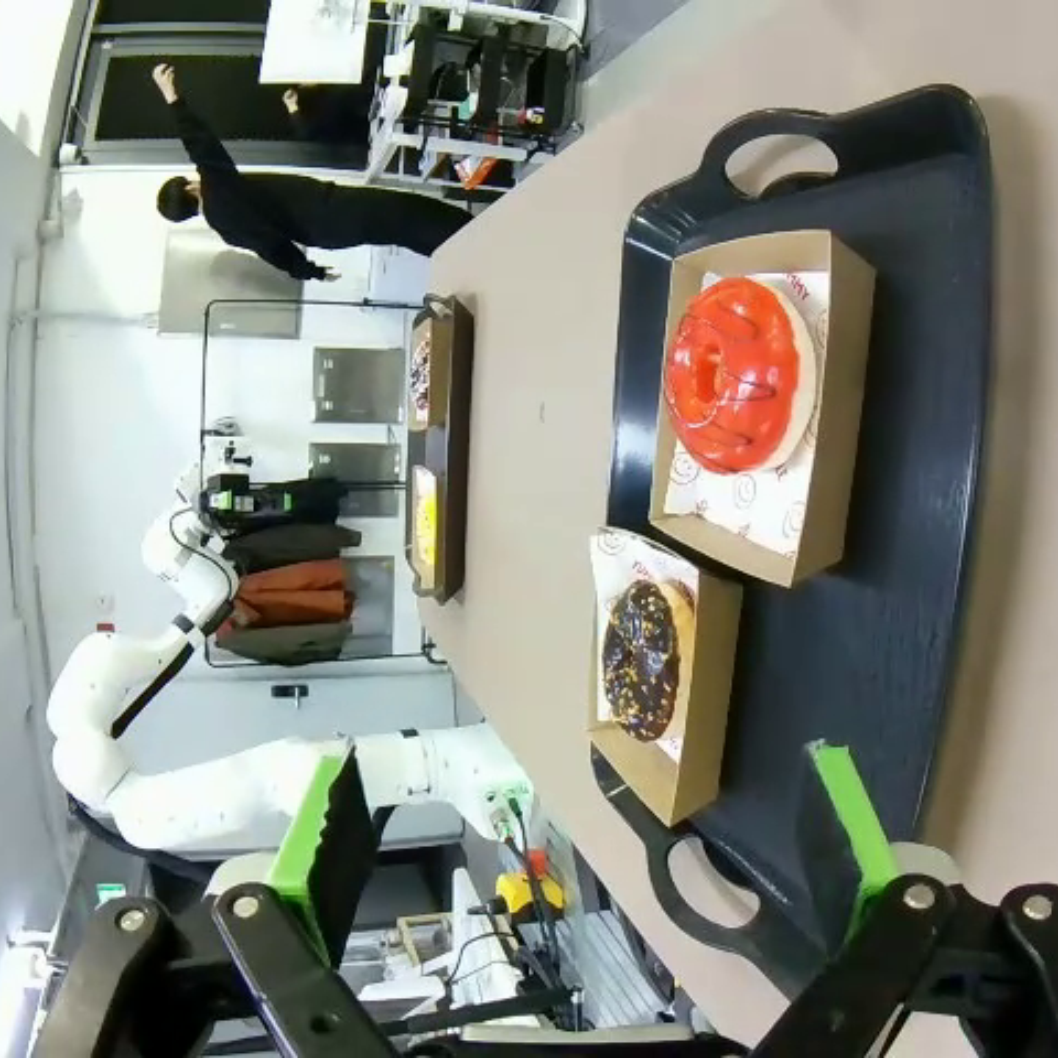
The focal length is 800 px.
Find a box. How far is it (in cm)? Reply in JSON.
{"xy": [673, 772], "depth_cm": 42.7}
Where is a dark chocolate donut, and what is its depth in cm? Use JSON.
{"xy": [642, 638], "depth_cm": 45.4}
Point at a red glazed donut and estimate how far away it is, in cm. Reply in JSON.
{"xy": [741, 375], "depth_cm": 34.1}
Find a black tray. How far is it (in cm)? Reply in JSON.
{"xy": [849, 651], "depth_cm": 33.3}
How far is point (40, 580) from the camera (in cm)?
388.8
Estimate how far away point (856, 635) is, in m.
0.328
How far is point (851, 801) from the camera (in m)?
0.112
